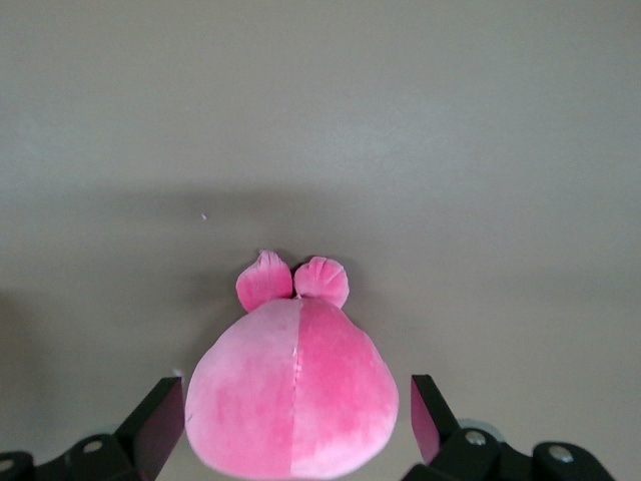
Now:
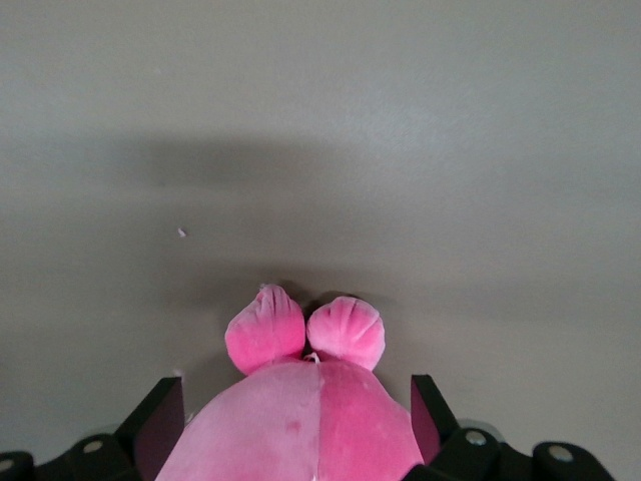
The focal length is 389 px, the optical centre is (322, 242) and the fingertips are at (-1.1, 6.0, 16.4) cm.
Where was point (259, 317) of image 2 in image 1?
[260, 270]
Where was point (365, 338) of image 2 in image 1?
[332, 282]
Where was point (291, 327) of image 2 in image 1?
[282, 277]
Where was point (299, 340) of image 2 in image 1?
[288, 287]
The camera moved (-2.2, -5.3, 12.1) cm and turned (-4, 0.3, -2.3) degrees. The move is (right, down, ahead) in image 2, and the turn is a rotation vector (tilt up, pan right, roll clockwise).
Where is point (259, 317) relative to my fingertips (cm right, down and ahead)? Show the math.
In image 1: (260, 270)
Lens distortion: small
Corrected for the turn = (260, 270) rotated by (4, -0.3, 2.3) degrees = (258, 240)
Shift in y = 240 - 317 = -77 px
Pixels from centre = 240 - 242 = -2 px
Depth = (focal length × move down - pixels from centre × move ahead) / shift = (389 × (-5.3) - (-2) × 12.1) / (-77) = (-2061.7 - (-24.2)) / (-77) = -2037.5 / (-77) = 26.5 cm
Right of the camera = (x - centre x) × depth / focal length = (259 - 322) × 26.5 / 389 = -4.3 cm
Down from the camera = (y - centre y) × depth / focal length = (317 - 242) × 26.5 / 389 = 5.1 cm
Offset = (right, down, depth) - fingertips = (-4.3, 5.1, 26.5) - (-1.1, 6.0, 16.4) = (-3.2, -0.9, 10.1) cm
Between the fingers? no
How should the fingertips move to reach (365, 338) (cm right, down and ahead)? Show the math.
In image 1: (332, 282)
Lens distortion: small
Corrected for the turn = (332, 282) rotated by (4, -0.3, 2.3) degrees = (329, 255)
Shift in y = 255 - 338 = -83 px
Pixels from centre = 255 - 242 = 13 px
Depth = (focal length × move down - pixels from centre × move ahead) / shift = (389 × (-5.3) - 13 × 12.1) / (-83) = (-2061.7 - 157.3) / (-83) = -2219 / (-83) = 26.7 cm
Right of the camera = (x - centre x) × depth / focal length = (365 - 322) × 26.7 / 389 = 3.0 cm
Down from the camera = (y - centre y) × depth / focal length = (338 - 242) × 26.7 / 389 = 6.6 cm
Offset = (right, down, depth) - fingertips = (3.0, 6.6, 26.7) - (-1.1, 6.0, 16.4) = (4.1, 0.6, 10.3) cm
Between the fingers? no
